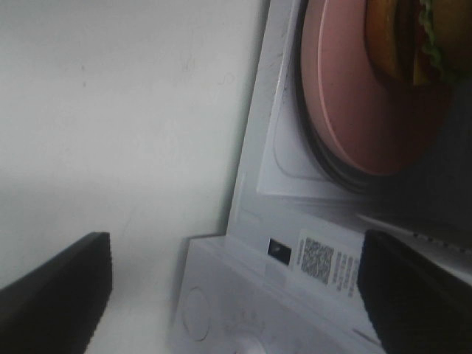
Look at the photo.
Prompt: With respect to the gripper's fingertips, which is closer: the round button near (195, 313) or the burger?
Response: The round button

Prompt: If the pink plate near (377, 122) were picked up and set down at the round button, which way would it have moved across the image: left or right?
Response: Left

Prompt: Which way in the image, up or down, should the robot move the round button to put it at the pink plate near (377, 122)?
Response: Up

